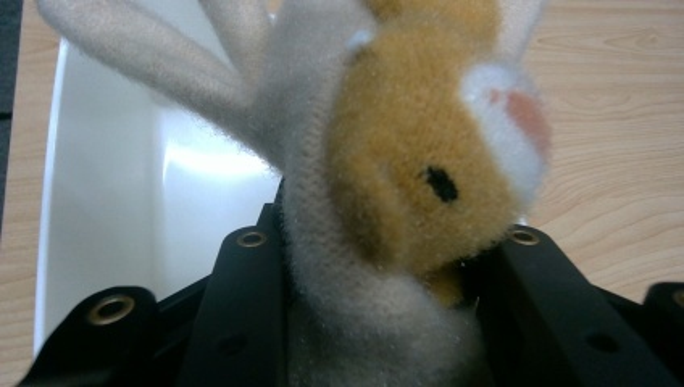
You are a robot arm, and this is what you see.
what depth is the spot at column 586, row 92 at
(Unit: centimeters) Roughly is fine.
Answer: 33 centimeters or so.
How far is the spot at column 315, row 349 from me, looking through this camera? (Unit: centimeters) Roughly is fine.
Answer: About 7 centimeters from the camera.
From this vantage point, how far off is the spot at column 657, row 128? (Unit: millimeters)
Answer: About 334 millimeters from the camera.
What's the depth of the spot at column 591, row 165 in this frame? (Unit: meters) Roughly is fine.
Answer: The spot at column 591, row 165 sits about 0.31 meters away.
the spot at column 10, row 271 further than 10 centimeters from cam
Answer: Yes
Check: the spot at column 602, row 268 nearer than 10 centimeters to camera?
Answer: No
